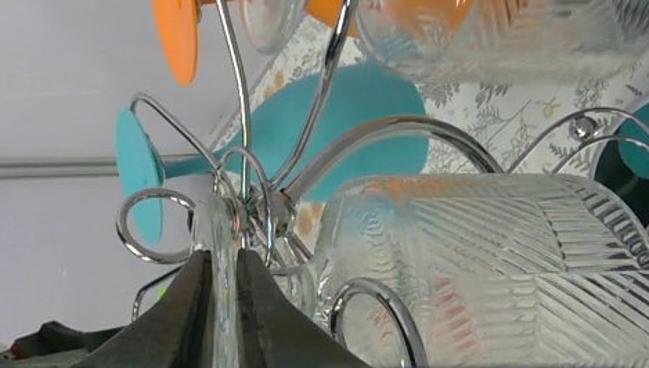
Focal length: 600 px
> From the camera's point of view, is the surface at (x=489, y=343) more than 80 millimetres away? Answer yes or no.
yes
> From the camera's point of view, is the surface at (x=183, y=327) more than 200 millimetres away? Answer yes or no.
no
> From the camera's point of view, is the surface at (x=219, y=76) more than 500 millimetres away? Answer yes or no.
yes
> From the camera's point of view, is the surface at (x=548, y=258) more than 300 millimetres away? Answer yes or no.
no
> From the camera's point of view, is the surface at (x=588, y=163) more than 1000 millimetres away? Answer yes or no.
no
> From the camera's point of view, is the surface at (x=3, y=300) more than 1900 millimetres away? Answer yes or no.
no
